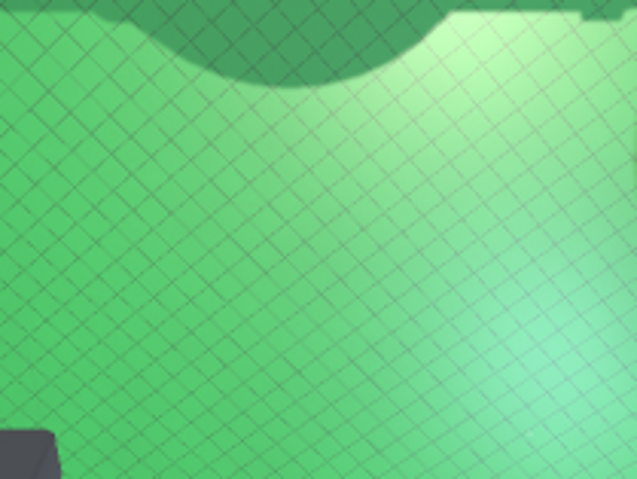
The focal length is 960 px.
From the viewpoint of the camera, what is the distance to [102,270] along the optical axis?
11.65 inches

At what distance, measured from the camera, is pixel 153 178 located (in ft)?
0.93

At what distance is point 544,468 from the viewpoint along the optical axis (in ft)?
1.03

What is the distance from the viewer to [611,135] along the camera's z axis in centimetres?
26.8

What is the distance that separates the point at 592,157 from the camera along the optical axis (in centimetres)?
27.1
